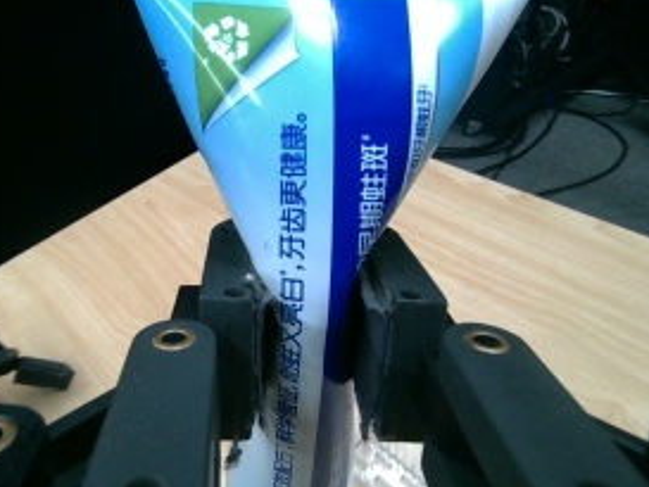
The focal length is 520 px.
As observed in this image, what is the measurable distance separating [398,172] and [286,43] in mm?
24

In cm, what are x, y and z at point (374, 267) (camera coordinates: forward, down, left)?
(8.7, 0.4, -0.8)

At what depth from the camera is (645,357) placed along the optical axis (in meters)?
0.360

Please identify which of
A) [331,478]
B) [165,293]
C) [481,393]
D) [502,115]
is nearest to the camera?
[481,393]

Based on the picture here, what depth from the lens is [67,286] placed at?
0.461 metres

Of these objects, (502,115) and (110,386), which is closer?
(110,386)

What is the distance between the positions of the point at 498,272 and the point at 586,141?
55.15 inches

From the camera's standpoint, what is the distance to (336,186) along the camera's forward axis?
0.076m

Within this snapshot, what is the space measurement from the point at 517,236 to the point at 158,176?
383 millimetres

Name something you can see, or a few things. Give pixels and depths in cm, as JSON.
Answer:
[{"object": "tube", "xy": [326, 160], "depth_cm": 7.4}]

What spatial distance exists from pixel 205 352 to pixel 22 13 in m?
0.743

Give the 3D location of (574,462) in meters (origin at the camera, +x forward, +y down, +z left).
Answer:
(0.055, 0.022, -0.025)

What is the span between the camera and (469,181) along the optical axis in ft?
1.694

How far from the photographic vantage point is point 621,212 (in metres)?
1.391

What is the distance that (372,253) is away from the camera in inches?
3.57

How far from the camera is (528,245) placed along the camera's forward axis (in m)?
0.444

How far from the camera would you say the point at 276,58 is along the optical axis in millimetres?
69

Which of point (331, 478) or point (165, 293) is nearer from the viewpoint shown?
point (331, 478)
